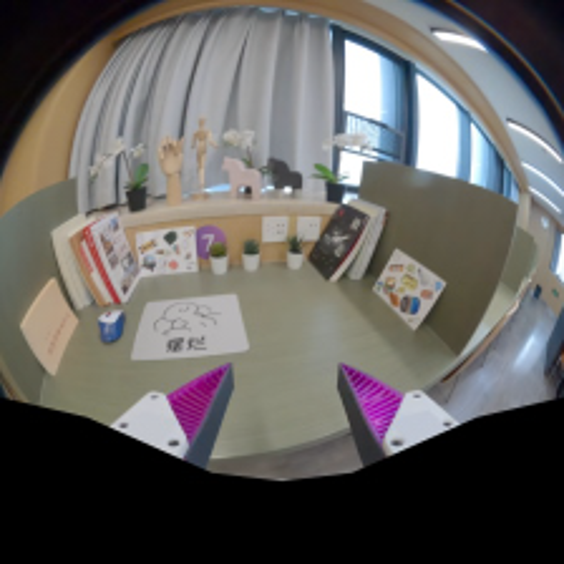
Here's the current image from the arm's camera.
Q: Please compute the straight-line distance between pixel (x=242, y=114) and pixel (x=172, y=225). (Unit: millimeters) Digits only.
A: 663
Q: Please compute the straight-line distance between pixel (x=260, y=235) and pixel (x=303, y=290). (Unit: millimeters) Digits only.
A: 243
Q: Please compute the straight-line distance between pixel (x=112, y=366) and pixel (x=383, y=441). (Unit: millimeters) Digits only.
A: 490
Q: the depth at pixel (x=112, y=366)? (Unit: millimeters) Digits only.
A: 326
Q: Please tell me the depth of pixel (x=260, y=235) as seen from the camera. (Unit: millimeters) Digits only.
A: 723
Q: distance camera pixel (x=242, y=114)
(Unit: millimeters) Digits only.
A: 809
